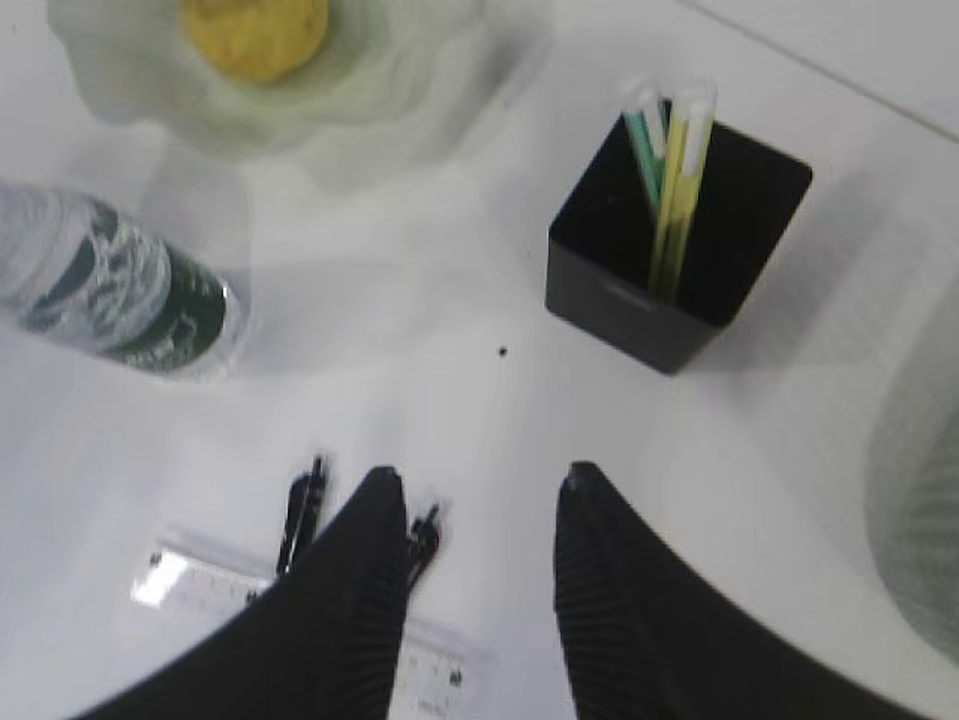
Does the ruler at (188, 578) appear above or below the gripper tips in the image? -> In the image, the ruler at (188, 578) is below the gripper tips.
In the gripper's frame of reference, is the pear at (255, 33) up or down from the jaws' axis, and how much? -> The TCP, moving up or down in the gripper's own frame to center on the pear at (255, 33), needs to go 5.6 centimeters up.
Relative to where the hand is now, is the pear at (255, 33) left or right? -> Measured against the claw, the pear at (255, 33) lies left.
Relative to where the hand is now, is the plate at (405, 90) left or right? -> Measured against the claw, the plate at (405, 90) lies left.
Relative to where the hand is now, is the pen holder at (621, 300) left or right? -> Measured against the claw, the pen holder at (621, 300) lies right.
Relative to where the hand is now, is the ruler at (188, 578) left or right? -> Measured against the claw, the ruler at (188, 578) lies left.
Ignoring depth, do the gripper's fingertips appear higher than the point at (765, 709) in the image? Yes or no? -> Yes.
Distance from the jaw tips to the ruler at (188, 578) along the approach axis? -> Along the gripper's pointing direction, the ruler at (188, 578) lies ahead of the fingertips by 17.8 centimeters.
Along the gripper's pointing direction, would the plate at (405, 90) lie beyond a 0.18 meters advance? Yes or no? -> Yes.
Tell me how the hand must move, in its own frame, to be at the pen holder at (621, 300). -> Measured from the fingertips in the end effector's frame, the pen holder at (621, 300) lies 6.0 centimeters right, 3.5 centimeters down and 16.6 centimeters forward.
